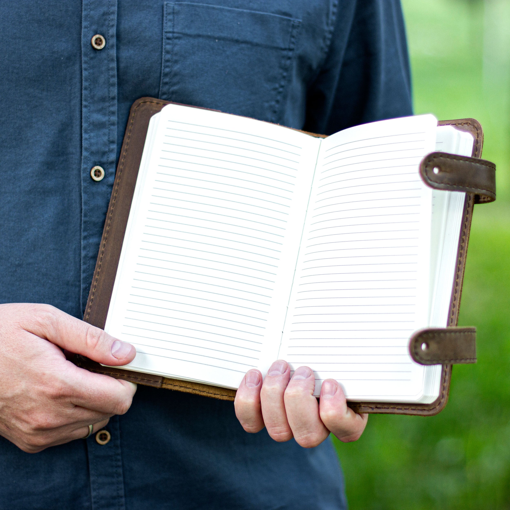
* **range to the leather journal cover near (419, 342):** 510 mm
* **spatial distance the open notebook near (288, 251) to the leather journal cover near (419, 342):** 133 mm
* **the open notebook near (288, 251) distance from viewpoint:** 590 mm
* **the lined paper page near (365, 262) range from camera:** 548 mm
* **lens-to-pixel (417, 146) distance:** 544 mm
